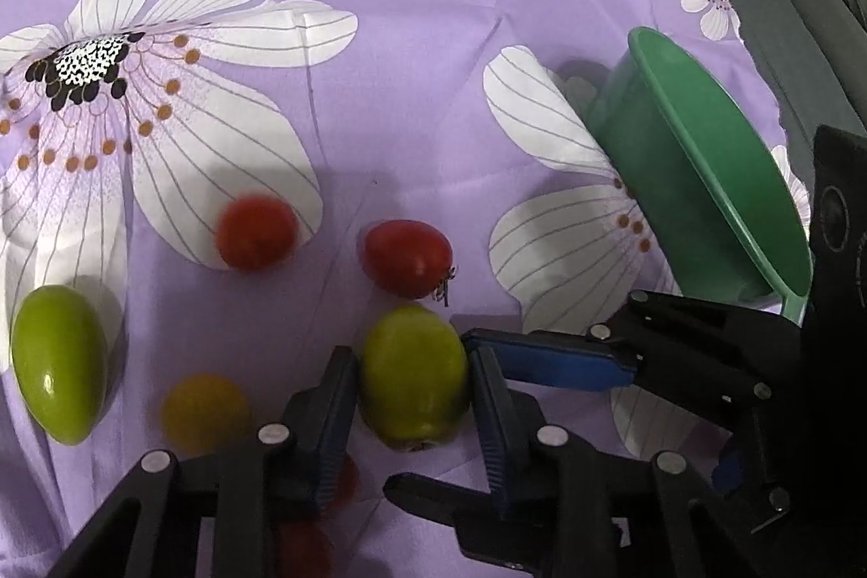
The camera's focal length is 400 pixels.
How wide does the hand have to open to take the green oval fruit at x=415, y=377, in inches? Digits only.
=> 1.2
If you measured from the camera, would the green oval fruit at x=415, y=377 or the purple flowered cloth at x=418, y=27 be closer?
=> green oval fruit
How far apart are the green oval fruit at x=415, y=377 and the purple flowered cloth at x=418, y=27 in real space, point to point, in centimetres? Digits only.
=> 16.1
